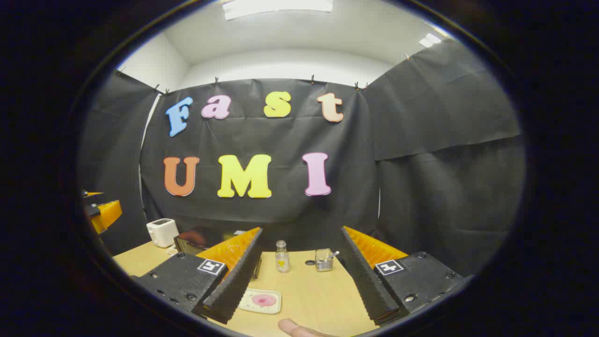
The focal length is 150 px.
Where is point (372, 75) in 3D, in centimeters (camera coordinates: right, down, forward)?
(75.9, -113.7, 112.7)

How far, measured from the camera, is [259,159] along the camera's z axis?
3.124ft

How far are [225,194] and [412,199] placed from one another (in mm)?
1152

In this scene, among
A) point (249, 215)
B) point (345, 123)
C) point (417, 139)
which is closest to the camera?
point (417, 139)

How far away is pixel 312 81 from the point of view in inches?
41.54

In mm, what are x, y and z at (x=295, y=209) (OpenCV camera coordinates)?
(-25, 272, 933)

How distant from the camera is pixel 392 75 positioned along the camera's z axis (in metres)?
0.702

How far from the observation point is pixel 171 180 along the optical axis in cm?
77.8

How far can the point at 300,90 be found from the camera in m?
1.037

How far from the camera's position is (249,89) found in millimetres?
984

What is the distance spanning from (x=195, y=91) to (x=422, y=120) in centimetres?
163.4

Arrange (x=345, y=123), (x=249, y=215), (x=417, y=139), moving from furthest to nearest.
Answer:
(x=345, y=123)
(x=249, y=215)
(x=417, y=139)

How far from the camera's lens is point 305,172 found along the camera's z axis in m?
0.969

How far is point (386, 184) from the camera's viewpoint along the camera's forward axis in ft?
2.953

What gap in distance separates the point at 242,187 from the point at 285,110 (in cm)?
67.3

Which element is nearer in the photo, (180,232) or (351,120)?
(180,232)

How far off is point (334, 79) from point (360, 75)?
321 mm

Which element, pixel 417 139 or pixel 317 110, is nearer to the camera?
pixel 417 139

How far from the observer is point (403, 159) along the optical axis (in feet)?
2.475

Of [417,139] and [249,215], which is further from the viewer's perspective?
[249,215]

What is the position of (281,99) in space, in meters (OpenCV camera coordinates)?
(-0.142, -0.615, 1.009)

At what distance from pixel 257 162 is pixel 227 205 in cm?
37.8

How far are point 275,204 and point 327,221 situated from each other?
1.211 feet
